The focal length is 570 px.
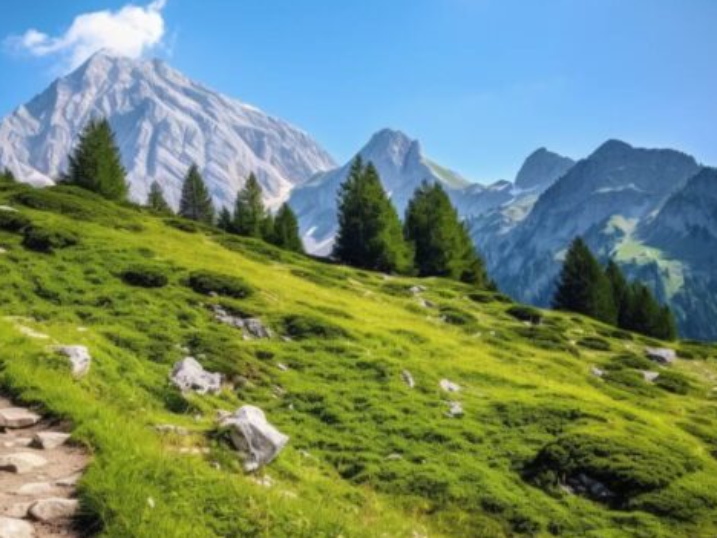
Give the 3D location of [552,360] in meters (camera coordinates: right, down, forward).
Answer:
(12.24, 5.94, 39.32)

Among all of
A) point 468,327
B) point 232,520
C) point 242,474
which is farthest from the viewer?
point 468,327

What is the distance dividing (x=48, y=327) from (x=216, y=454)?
10.2 meters

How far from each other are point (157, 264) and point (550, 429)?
2080 cm

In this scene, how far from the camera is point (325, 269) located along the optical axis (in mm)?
58050

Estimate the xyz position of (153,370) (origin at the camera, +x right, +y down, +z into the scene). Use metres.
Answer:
(-6.18, 3.07, 16.39)

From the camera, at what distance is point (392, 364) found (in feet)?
79.2

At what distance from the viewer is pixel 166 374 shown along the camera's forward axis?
646 inches

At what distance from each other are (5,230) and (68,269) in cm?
865

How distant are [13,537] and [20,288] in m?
20.0

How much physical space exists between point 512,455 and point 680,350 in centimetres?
4913

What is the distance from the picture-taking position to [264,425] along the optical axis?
10.8 m

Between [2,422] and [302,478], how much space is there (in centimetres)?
567

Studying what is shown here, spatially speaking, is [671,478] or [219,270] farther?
[219,270]

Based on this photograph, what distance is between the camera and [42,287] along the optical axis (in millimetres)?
22353

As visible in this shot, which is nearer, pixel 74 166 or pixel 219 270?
pixel 219 270

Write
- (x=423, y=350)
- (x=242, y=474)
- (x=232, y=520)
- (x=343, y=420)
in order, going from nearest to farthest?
1. (x=232, y=520)
2. (x=242, y=474)
3. (x=343, y=420)
4. (x=423, y=350)

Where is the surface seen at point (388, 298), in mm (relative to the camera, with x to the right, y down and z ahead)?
(2375, 2541, 50665)

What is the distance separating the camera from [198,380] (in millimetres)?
16391

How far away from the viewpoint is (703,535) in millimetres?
15795

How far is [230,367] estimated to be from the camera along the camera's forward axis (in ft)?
61.5

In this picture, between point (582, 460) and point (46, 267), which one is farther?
point (46, 267)

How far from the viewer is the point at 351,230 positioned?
7995 cm
